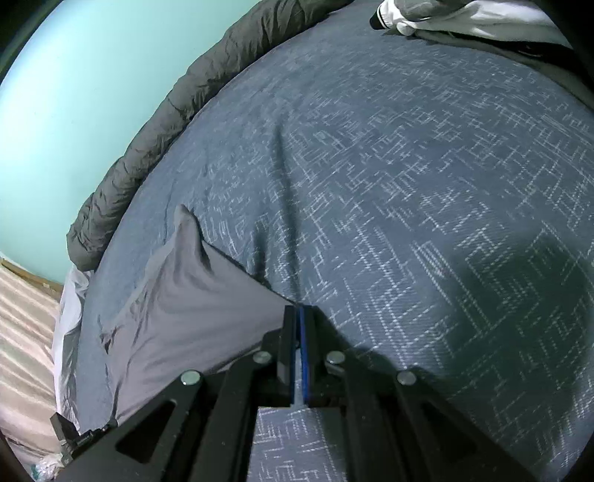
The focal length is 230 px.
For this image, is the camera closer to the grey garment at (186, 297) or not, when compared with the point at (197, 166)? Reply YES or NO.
YES
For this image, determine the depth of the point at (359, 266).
4.2 in
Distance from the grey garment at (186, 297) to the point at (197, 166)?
9.9 in
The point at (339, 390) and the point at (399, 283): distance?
2.0 in
